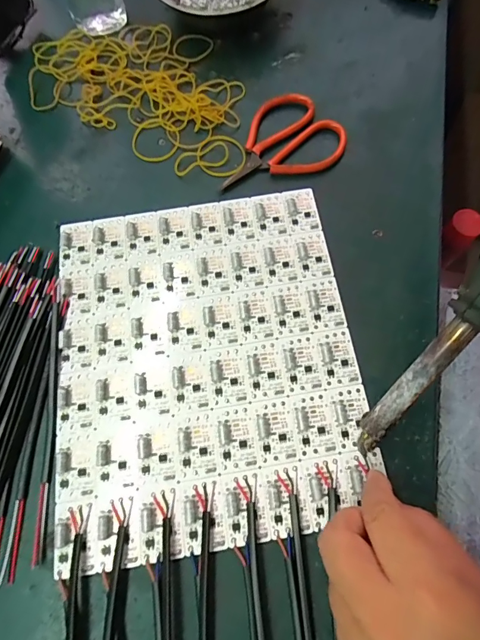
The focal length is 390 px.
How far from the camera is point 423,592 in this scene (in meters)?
0.17

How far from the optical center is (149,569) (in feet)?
0.78

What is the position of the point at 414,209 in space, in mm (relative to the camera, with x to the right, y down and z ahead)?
(139, -89, 304)

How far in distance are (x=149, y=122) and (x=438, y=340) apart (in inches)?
11.59

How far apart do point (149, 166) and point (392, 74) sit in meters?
0.24

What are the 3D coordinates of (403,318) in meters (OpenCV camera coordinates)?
(0.118, -0.002, 0.279)

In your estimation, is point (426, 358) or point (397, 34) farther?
point (397, 34)

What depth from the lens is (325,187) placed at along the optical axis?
0.32 meters

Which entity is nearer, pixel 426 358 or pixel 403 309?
pixel 426 358

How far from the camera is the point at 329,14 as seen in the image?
1.201 feet

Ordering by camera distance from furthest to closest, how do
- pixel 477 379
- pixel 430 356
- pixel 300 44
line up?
pixel 300 44, pixel 477 379, pixel 430 356

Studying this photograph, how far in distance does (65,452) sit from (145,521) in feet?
0.22

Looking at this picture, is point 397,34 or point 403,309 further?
point 397,34

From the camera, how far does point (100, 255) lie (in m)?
0.30

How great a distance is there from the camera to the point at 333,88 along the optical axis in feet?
1.14

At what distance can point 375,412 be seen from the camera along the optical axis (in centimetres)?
22.8

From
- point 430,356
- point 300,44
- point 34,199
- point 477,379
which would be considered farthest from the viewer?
point 300,44

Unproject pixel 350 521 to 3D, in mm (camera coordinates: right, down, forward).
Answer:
(57, 104, 208)

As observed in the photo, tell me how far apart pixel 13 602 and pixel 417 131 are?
434 millimetres

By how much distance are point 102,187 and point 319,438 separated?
0.848ft

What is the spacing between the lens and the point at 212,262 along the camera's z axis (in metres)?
0.30

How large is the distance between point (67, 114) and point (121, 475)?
0.31 m

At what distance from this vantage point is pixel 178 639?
0.23 m
